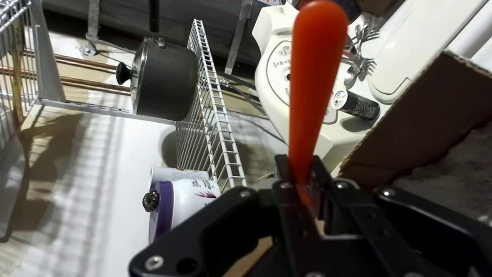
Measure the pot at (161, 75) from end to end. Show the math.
Physical size ≈ 19.1 cm
Edge pixels: (116, 69), (196, 85)
Size in the image = √((196 − 116)² + (85 − 69)²) = 82 px
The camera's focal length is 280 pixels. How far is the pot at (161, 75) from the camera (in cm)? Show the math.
Depth = focal length × physical size / size in the image = 280 × 19.1 / 82 = 65.2 cm
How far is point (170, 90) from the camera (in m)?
0.64
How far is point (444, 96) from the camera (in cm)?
24.4
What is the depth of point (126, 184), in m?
0.71
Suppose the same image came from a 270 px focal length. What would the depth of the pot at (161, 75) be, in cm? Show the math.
Depth = focal length × physical size / size in the image = 270 × 19.1 / 82 = 62.9 cm
